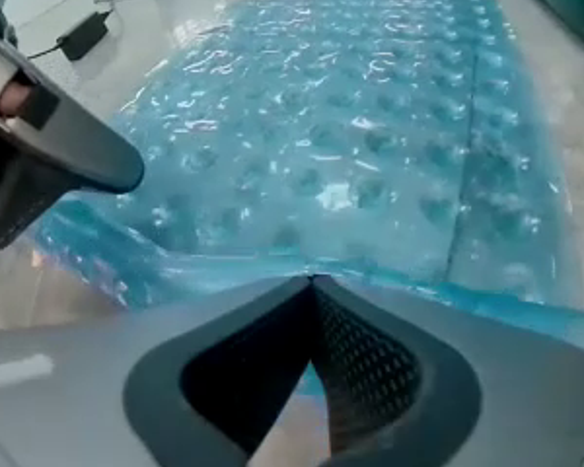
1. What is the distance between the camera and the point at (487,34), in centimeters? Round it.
23 cm
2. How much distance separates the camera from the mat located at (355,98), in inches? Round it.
9 in
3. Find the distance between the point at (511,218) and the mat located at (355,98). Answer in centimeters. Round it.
15 cm
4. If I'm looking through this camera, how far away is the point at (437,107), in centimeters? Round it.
19 cm
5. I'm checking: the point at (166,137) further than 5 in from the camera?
yes
